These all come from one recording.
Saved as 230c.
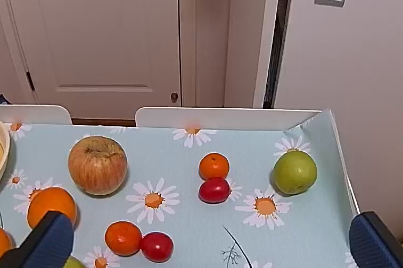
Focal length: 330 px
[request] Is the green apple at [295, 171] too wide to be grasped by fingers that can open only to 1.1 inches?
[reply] Yes
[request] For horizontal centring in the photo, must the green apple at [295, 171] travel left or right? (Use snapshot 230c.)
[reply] Left
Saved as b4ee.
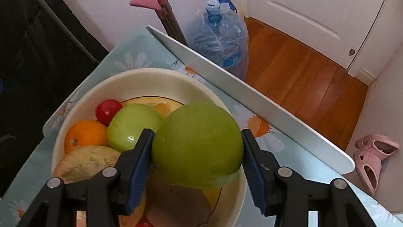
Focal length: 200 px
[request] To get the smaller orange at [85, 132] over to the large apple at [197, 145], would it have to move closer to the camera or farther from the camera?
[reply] Closer
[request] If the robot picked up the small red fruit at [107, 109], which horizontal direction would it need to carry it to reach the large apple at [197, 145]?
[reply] Right
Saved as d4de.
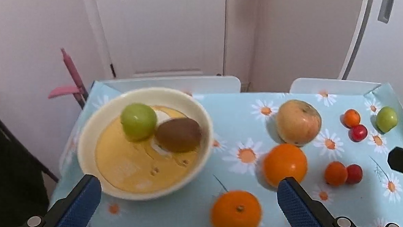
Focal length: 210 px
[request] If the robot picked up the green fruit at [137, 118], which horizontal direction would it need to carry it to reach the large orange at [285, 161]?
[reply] Right
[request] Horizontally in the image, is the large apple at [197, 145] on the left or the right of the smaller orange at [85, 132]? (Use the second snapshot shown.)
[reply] Right
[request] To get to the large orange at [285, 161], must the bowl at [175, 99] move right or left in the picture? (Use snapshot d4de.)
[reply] Right
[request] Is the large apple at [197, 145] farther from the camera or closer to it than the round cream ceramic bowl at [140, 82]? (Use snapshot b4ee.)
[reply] Closer
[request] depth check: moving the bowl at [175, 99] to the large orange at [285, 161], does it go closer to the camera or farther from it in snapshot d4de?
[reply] Closer
